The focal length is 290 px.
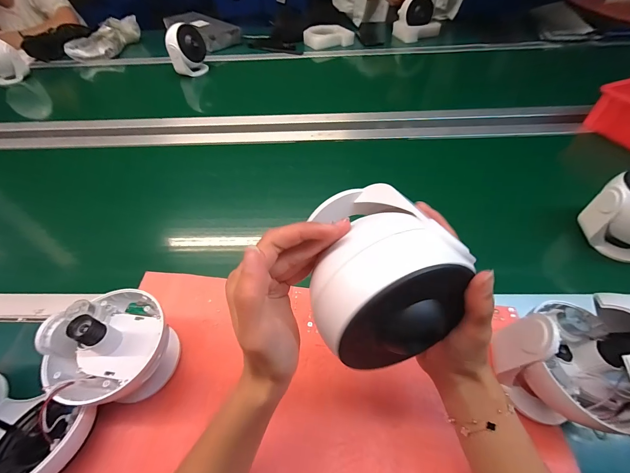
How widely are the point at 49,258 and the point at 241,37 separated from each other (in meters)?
1.11

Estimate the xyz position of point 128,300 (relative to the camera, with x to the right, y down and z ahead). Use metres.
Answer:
(-0.229, 0.078, 0.358)

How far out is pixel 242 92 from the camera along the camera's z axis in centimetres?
154.2

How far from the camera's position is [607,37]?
97.6 cm

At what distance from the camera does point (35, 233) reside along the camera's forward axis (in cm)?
103.7

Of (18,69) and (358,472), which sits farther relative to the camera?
(18,69)

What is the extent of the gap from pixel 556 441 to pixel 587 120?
700 mm

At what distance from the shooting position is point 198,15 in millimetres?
1189

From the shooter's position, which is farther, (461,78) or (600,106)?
(461,78)

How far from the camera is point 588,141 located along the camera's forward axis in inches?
25.39

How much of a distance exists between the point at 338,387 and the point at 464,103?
56.89 inches

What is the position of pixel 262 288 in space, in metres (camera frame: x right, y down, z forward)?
(-0.029, 0.029, 0.162)

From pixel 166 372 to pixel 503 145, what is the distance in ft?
2.78

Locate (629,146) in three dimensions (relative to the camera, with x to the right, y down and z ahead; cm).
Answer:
(64.9, -18.6, 60.2)

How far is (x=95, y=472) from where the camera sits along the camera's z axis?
29.3 cm

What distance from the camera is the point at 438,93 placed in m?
1.39

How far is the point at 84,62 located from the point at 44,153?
1.229 ft

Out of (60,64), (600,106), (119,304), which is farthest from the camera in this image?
(60,64)

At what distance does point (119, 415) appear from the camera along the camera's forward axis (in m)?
0.32

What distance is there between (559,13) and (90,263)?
6.458 ft

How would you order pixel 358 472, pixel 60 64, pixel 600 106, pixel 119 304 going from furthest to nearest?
pixel 60 64 → pixel 600 106 → pixel 119 304 → pixel 358 472

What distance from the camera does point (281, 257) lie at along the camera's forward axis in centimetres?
19.4
